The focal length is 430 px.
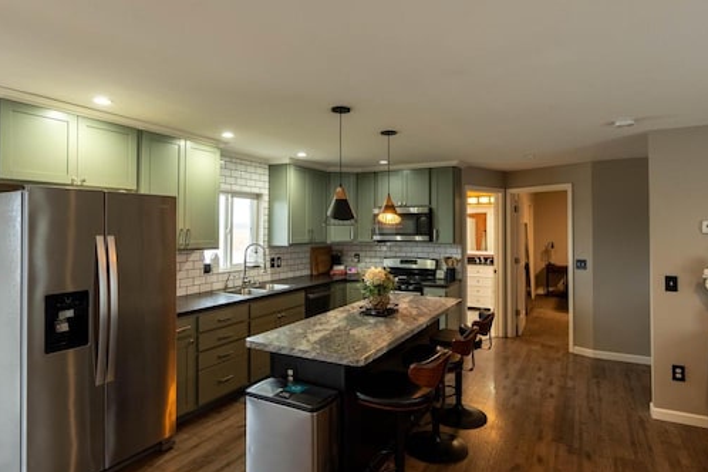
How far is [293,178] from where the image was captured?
508 centimetres

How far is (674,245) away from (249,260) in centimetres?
405

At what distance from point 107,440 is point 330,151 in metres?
3.11

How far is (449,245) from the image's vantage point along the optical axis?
543cm

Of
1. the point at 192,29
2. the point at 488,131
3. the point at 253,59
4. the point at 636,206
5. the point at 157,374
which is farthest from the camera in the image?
the point at 636,206

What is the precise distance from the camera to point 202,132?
364 centimetres

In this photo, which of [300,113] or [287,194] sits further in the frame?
[287,194]

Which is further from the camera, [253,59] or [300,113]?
[300,113]

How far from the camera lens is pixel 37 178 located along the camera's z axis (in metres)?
2.65

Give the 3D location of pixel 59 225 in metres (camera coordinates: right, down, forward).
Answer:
(-1.68, -0.06, 2.40)

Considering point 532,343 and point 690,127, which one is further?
point 532,343

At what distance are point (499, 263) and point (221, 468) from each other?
4.37 m

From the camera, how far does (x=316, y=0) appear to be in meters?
1.54

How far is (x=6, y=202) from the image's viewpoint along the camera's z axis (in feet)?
7.77

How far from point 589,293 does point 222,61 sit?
4965 millimetres

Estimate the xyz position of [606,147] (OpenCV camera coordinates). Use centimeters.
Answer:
(252, -89, 425)

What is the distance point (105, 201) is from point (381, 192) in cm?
356

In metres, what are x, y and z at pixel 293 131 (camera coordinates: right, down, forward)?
(-0.51, -0.89, 3.57)

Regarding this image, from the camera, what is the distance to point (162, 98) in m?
2.69

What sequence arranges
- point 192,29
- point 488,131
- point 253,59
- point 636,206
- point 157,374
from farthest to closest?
1. point 636,206
2. point 488,131
3. point 157,374
4. point 253,59
5. point 192,29

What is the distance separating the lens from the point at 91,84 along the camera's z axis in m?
2.42

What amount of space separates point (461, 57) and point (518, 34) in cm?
30

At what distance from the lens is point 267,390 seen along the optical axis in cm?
244
